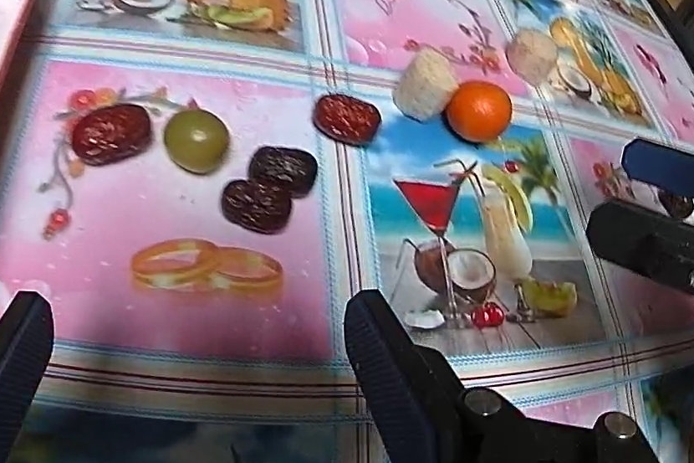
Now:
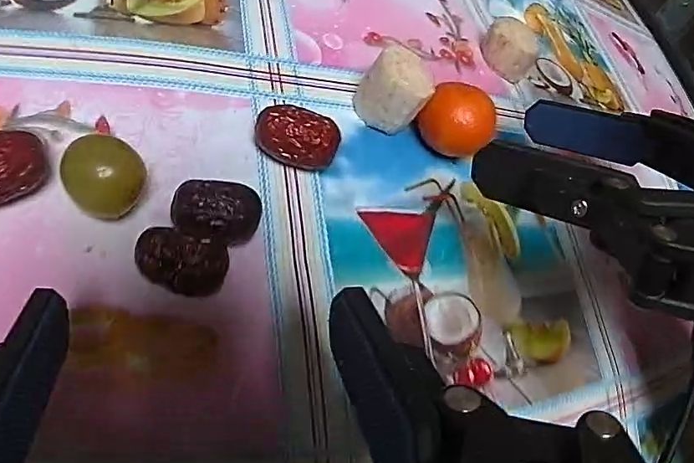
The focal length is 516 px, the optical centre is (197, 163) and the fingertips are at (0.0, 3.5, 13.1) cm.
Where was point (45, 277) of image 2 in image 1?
[148, 216]
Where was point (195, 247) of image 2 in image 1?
[267, 193]
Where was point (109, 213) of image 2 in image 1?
[200, 169]
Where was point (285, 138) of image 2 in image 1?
[337, 119]
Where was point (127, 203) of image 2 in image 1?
[214, 162]
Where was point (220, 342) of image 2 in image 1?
[283, 270]
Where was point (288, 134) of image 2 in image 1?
[339, 116]
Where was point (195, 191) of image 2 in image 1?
[268, 153]
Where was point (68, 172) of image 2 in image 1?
[170, 137]
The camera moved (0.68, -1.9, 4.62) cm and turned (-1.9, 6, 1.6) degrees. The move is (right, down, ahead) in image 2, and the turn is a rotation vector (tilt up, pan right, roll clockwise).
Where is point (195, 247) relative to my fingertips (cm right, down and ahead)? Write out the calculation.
Same point in image 1: (267, 193)
Lens distortion: small
With the camera's turn undone = (267, 193) rotated by (1.9, -6, -1.6) degrees = (213, 174)
Parallax in y = 174 - 247 = -73 px
Pixels from centre = 174 - 163 = 11 px
Depth = (focal length · move down - pixels from centre · move ahead) / parallax = (516 · (-1.9) - 11 · 4.62) / (-73) = (-980.4 - 50.82) / (-73) = -1031.22 / (-73) = 14.1 cm
Right of the camera = (x - centre x) · depth / focal length = (195 - 197) · 14.1 / 516 = -0.1 cm
Down from the camera = (y - centre y) · depth / focal length = (247 - 163) · 14.1 / 516 = 2.3 cm
Offset = (right, down, depth) - fingertips = (-0.1, 2.3, 14.1) - (0.0, 3.5, 13.1) = (-0.1, -1.2, 1.0) cm
Between the fingers? maybe
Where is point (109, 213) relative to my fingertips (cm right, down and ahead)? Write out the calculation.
Same point in image 1: (200, 169)
Lens distortion: small
With the camera's turn undone = (200, 169) rotated by (1.9, -6, -1.6) degrees = (146, 153)
Parallax in y = 153 - 213 = -60 px
Pixels from centre = 153 - 163 = -10 px
Depth = (focal length · move down - pixels from centre · move ahead) / parallax = (516 · (-1.9) - (-10) · 4.62) / (-60) = (-980.4 - (-46.2)) / (-60) = -934.2 / (-60) = 15.6 cm
Right of the camera = (x - centre x) · depth / focal length = (109 - 197) · 15.6 / 516 = -2.7 cm
Down from the camera = (y - centre y) · depth / focal length = (213 - 163) · 15.6 / 516 = 1.5 cm
Offset = (right, down, depth) - fingertips = (-2.7, 1.5, 15.6) - (0.0, 3.5, 13.1) = (-2.7, -2.0, 2.5) cm
Between the fingers? no
